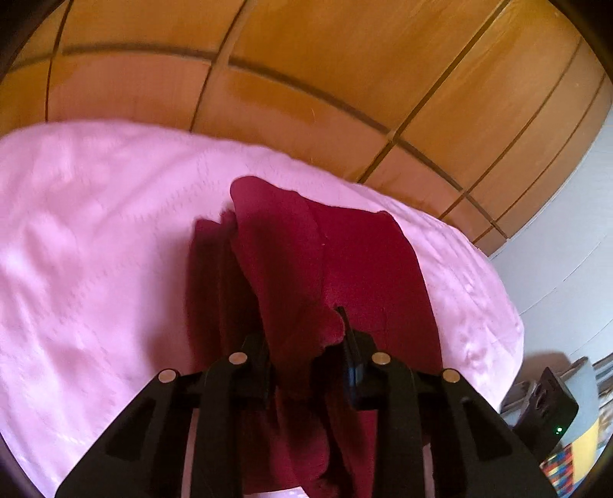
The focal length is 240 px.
[request] From this vantage point, how far off is point column 282, row 87 in millimeters? Number only.
[reply] 288
[request] I want to know how far point column 238, row 153 is from the camera. [millimeters] Number only.
[reply] 328
[request] Which lies at a shorter distance from the camera: point column 439, row 260 or point column 213, row 270?
[reply] point column 213, row 270
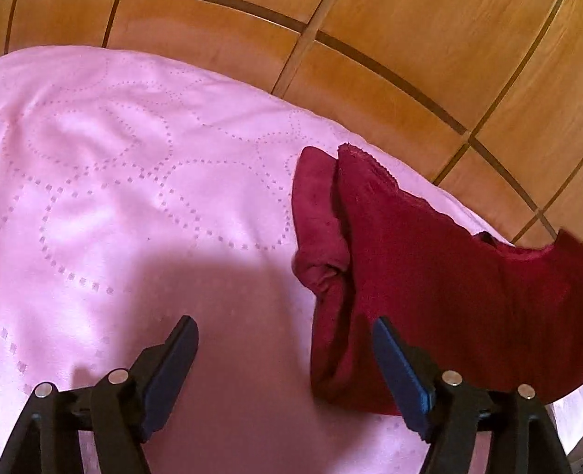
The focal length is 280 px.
[request] From this vantage point, how far off is point column 258, row 409 in millimeters? Number only.
[reply] 107
[request] I want to know how far point column 368, row 266 is from the camera. [millimeters] Number only.
[reply] 169
[request] Which lies at a shorter distance from the camera: point column 262, row 439 or point column 461, row 126?
[reply] point column 262, row 439
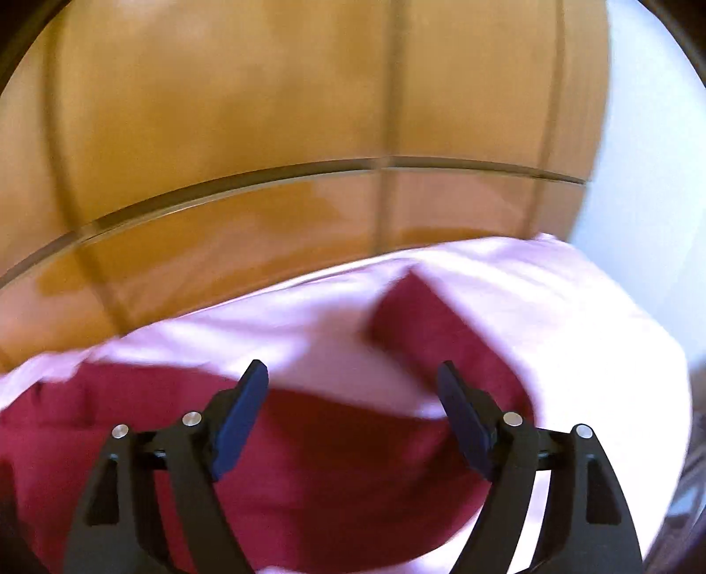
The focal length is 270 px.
[request] From this vantage point, how far off is point column 297, row 511 in millimeters? Number only.
[reply] 138
[request] I want to know how far point column 354, row 287 is from the camera. [millimeters] Number only.
[reply] 351
[request] Which lies at a shorter distance from the camera: point column 125, row 252 or point column 561, row 284?
[reply] point column 125, row 252
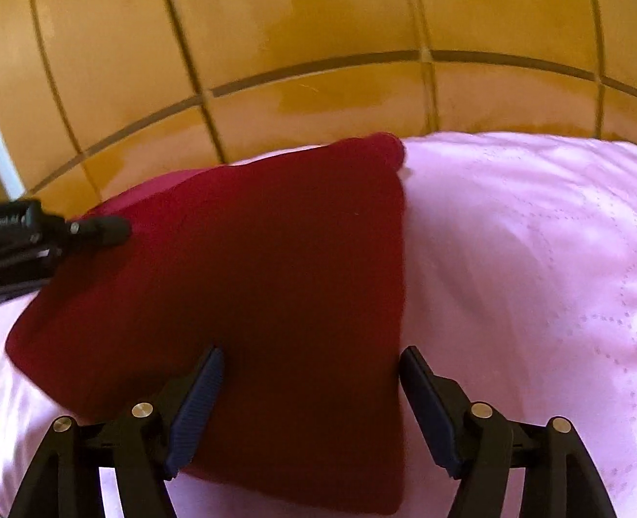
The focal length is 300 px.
[request] From this vantage point, how far off is point column 536, row 290 in millimeters? Number only.
[reply] 167
[request] I want to know how far point column 375, row 434 is from the camera. [millimeters] Number only.
[reply] 114
[request] Which lies at a shorter distance from the camera: point column 300, row 301 or point column 246, row 98?
[reply] point column 300, row 301
